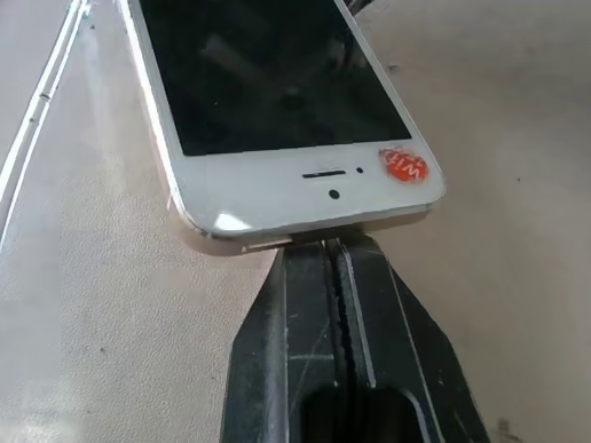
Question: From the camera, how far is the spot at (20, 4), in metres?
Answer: That's 0.146m.

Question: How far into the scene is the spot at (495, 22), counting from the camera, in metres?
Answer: Approximately 0.151m.

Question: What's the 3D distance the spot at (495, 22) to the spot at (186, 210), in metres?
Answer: About 0.130m.

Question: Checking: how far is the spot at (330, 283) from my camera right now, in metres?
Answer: It's roughly 0.077m from the lens.

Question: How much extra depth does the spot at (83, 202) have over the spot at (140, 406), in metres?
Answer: That's about 0.023m.

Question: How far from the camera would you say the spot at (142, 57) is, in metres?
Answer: I'd estimate 0.095m.

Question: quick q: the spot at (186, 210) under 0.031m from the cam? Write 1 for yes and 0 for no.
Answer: 0

